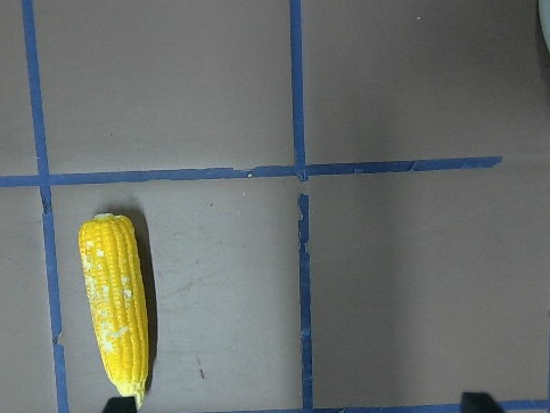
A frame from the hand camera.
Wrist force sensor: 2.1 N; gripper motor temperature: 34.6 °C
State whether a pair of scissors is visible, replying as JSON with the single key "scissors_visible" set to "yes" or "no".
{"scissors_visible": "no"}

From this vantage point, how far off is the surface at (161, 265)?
49.6 cm

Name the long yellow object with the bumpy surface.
It is an ear of corn.

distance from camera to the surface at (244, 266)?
49.8 cm

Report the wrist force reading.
2.1 N

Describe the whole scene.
A grey surface is marked into a grid with strips of blue tape, and an ear of corn lies in one of the sections on the left. The pale, rounded edge of another object shows at the top right corner. Dark tips, likely the gripper's, are visible along the bottom edge.

